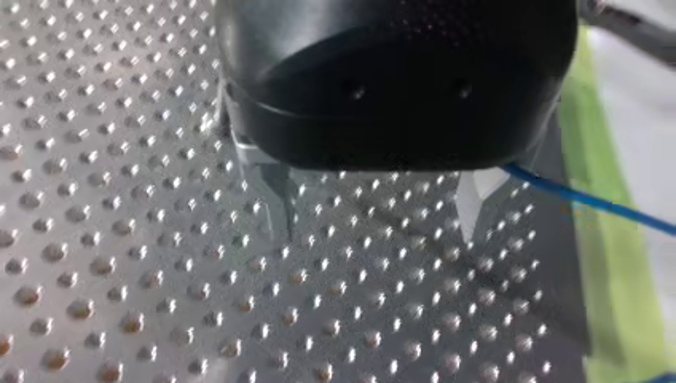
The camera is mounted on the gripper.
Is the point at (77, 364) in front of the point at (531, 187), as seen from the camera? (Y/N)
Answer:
Y
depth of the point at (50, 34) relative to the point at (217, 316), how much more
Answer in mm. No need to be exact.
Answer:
61 mm
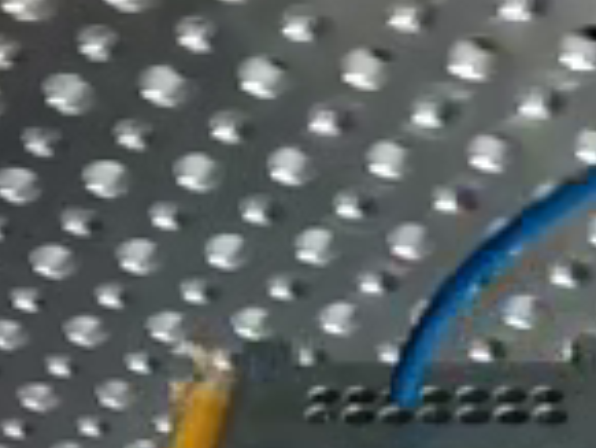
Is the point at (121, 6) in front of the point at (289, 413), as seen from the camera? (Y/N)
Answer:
N
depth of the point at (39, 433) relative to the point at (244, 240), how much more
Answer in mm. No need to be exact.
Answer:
52 mm
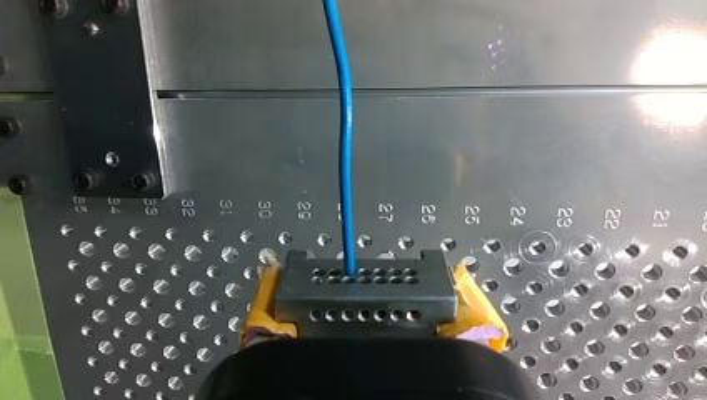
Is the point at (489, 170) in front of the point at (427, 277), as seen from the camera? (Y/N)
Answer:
N
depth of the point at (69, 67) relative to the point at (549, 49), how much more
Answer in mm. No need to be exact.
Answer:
31 mm
